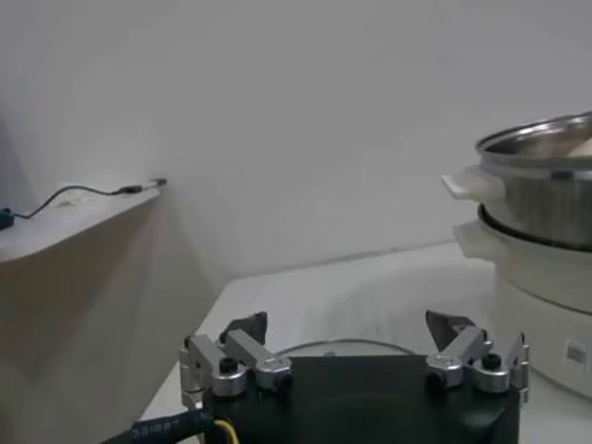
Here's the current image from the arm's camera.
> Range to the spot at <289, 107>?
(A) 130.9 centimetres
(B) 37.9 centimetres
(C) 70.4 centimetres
C
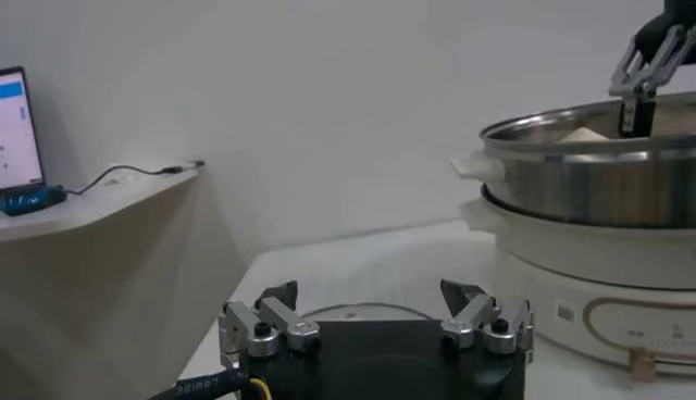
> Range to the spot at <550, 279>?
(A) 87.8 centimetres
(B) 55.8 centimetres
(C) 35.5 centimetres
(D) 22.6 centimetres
C
